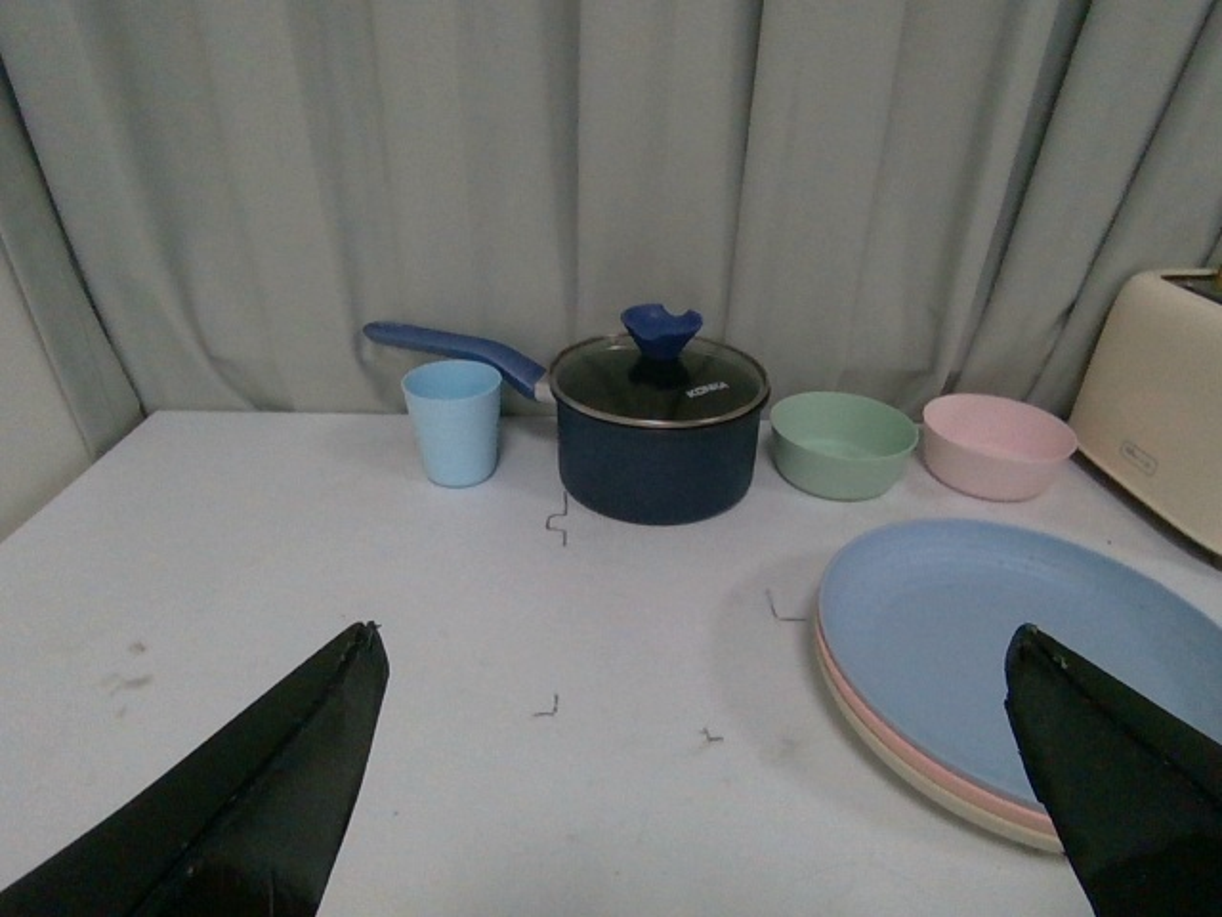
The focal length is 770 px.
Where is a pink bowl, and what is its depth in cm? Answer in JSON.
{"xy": [1007, 430], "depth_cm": 67.1}
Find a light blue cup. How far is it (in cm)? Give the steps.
Position in the image: (451, 396)
Edges: (451, 360), (451, 486)
Apparent size = 486 - 360 = 126 px
Actual size ≈ 10.2 cm
Depth = focal length * actual size / apparent size = 770 * 10.2 / 126 = 62.3 cm
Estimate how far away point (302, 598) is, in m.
0.499
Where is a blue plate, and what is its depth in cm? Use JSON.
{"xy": [923, 600], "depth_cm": 48.1}
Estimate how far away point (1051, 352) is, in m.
0.673
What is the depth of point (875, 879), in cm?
33.5
